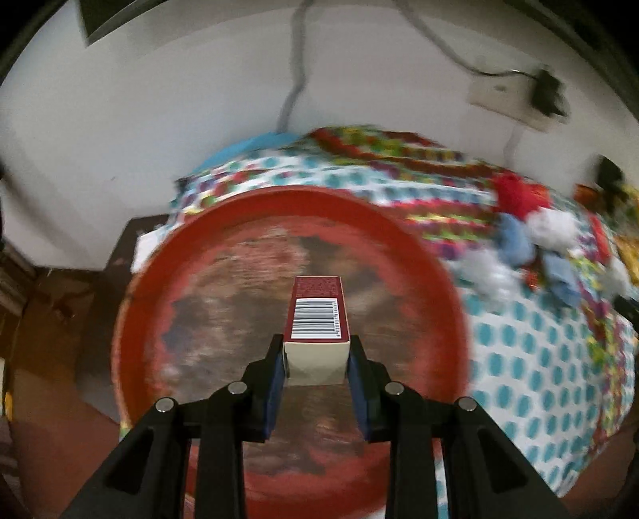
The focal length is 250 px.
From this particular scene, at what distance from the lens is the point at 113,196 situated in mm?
465

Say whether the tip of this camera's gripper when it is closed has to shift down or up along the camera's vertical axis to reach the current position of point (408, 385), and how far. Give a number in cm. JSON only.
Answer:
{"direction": "down", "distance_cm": 5.9}

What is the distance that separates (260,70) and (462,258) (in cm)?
36.2

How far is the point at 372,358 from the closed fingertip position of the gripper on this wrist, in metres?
0.092

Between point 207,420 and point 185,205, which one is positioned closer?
point 207,420

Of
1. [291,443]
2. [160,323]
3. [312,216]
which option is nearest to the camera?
[291,443]

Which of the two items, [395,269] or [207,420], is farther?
[395,269]

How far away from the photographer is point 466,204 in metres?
0.286

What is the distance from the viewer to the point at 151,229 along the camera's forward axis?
0.499 metres

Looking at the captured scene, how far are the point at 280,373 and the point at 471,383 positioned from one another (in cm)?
18.9

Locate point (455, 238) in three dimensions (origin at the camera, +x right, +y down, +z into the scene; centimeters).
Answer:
(16.9, -4.5, 25.8)

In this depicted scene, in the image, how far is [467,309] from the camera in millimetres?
214

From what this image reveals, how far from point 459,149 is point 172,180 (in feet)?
1.832

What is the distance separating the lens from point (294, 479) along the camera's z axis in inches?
5.86

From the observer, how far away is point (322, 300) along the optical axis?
12.1 centimetres

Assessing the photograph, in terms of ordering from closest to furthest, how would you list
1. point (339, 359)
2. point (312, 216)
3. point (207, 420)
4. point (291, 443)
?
point (207, 420)
point (339, 359)
point (291, 443)
point (312, 216)

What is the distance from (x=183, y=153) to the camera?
1.232ft

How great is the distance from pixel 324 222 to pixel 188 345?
196mm

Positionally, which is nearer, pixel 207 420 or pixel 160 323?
pixel 207 420

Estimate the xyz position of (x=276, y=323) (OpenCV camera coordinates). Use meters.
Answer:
(-0.036, 0.044, 0.220)

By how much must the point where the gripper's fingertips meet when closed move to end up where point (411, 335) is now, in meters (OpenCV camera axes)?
(0.087, 0.020, 0.076)

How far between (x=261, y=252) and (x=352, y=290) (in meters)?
0.105

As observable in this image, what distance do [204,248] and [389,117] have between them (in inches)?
12.59

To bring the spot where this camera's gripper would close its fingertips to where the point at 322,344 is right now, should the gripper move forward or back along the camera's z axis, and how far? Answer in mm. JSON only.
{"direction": "back", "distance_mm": 35}

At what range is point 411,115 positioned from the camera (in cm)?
29.1

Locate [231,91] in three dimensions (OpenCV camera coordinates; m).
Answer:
(-0.125, -0.276, 0.275)

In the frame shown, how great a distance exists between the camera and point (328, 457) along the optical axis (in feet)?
0.519
